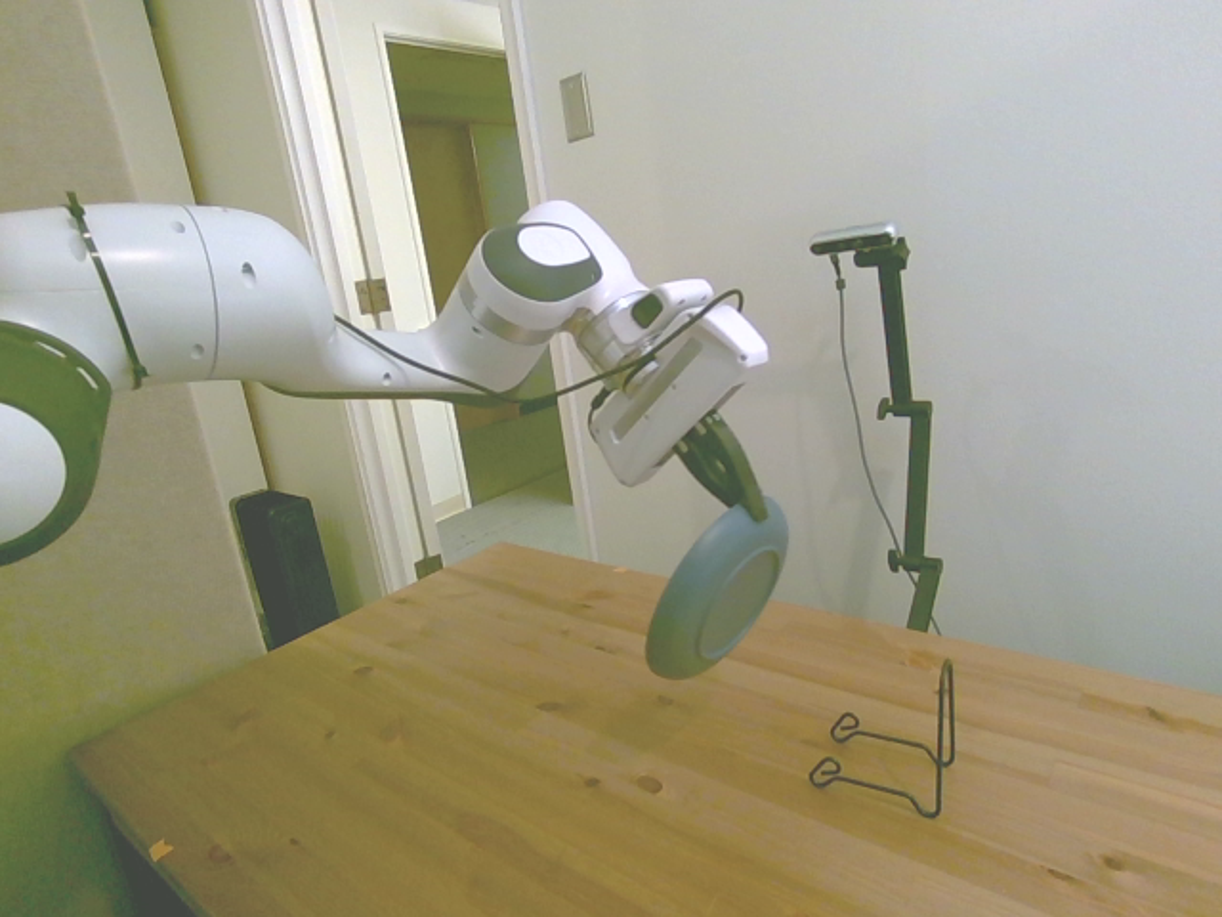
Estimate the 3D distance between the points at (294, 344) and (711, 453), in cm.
34.1
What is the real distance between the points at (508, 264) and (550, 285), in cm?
3.7
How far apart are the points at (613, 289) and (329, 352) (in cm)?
25.1
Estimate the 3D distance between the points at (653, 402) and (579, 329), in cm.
9.4
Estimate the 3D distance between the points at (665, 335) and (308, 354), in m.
0.281
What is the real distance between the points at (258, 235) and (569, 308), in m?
0.250
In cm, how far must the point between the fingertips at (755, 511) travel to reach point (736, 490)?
2.6
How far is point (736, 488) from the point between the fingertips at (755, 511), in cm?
2.7
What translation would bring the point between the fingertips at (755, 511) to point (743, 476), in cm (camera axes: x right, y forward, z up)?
-1.1, -0.4, 3.0
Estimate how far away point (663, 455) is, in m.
0.718
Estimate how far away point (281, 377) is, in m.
0.526
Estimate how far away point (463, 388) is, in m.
0.676
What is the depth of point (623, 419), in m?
0.705
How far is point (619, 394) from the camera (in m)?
0.697
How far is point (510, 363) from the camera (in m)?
0.658
